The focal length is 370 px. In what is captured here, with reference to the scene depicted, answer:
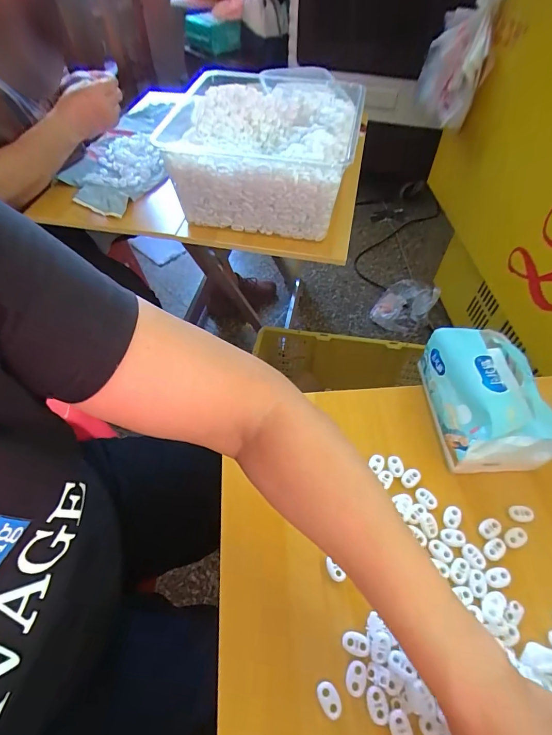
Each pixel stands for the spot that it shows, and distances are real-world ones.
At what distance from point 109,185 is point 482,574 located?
32.83 inches

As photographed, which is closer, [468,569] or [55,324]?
[55,324]

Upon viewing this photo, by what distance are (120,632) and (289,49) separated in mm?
1868

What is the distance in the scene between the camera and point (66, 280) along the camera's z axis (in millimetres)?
196

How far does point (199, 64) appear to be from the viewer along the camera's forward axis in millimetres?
1523

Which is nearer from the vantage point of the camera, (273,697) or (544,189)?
(273,697)

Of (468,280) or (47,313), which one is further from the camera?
(468,280)

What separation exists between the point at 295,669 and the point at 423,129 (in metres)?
1.527

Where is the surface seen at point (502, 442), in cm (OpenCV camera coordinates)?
(20.9, 6.9, 33.9)

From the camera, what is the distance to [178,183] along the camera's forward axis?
59.0 cm

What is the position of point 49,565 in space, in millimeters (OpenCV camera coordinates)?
(-142, 125, 231)

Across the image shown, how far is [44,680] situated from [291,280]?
1184 mm

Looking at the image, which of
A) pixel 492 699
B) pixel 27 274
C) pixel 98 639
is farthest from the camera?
pixel 98 639

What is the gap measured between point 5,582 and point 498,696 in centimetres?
29.8

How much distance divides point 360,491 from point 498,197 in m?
1.495

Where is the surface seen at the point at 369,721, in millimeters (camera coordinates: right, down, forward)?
(70, 266, 276)

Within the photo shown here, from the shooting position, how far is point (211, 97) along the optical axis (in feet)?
2.197

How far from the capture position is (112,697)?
0.380 m

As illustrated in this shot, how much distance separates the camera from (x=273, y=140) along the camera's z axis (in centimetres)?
65.0

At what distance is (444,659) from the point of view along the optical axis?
0.227 m

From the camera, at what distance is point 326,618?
31.6cm

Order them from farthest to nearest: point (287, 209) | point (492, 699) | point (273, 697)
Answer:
point (287, 209) > point (273, 697) > point (492, 699)

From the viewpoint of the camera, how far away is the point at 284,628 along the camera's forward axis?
314 millimetres
